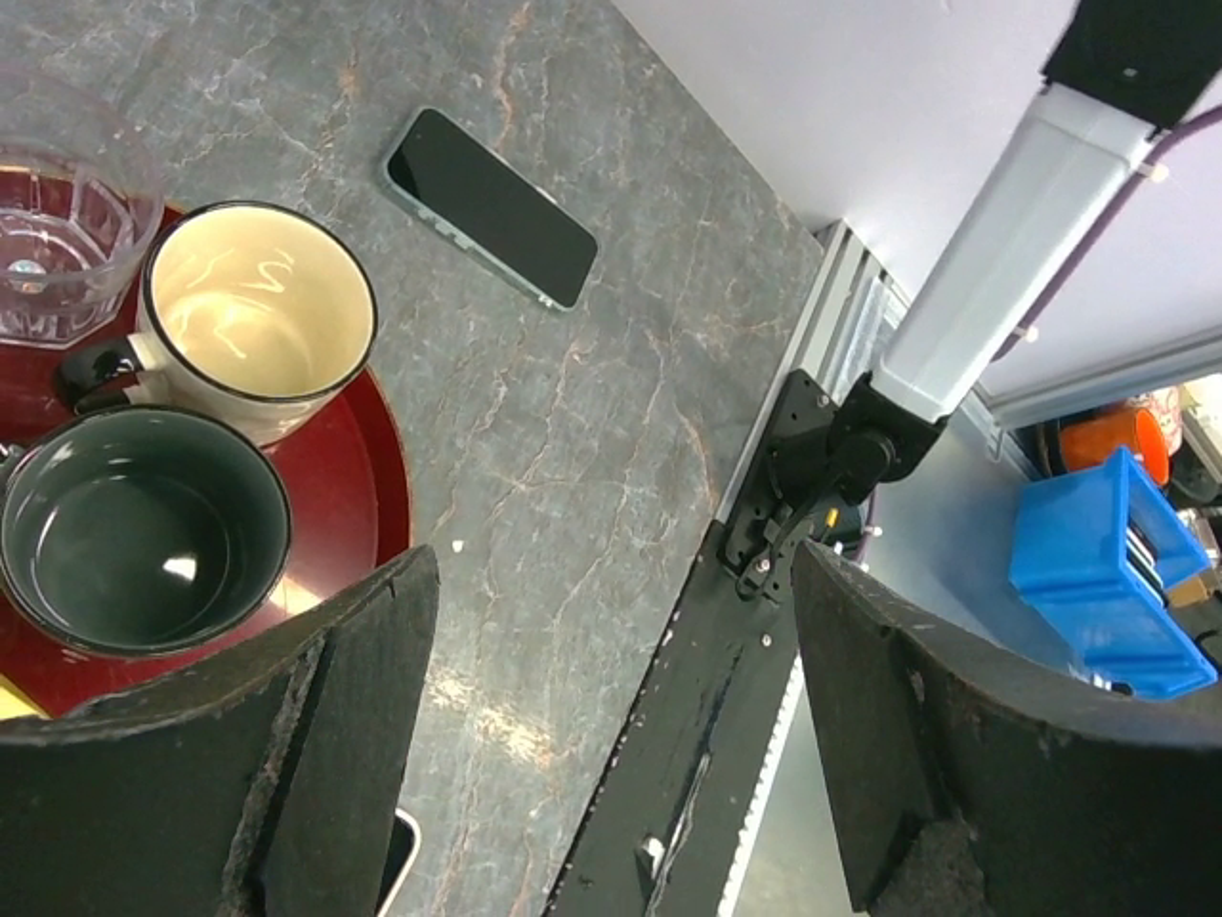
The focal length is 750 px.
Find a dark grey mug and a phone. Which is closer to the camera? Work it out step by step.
Dark grey mug: pixel (146, 524), depth ≈ 32.3 cm
Phone: pixel (443, 172), depth ≈ 47.1 cm
Depths: 32.3 < 47.1
Answer: dark grey mug
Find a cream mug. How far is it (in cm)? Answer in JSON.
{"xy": [256, 319], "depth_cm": 36.8}
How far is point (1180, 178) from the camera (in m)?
0.615
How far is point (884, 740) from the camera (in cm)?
9.5
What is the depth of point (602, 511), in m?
0.493
